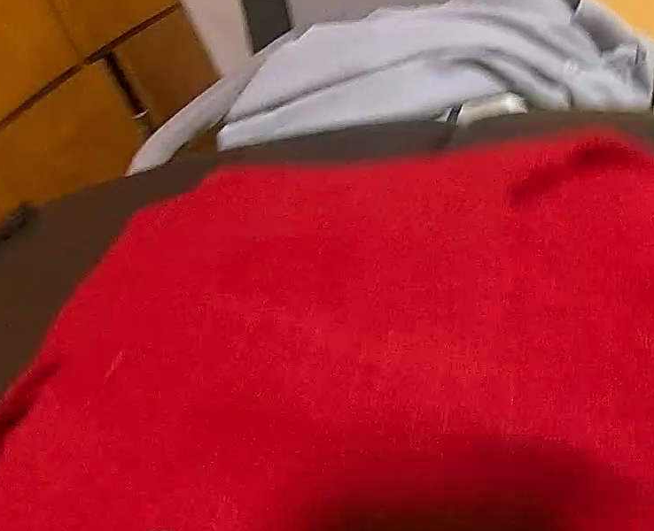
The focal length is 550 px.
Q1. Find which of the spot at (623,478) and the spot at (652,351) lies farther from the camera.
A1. The spot at (652,351).

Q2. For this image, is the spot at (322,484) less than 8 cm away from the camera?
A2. No.

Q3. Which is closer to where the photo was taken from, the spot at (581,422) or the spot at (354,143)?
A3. The spot at (581,422).

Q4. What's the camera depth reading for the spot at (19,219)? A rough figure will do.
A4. About 85 cm.

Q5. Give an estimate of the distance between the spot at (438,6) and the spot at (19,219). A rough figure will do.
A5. About 77 cm.

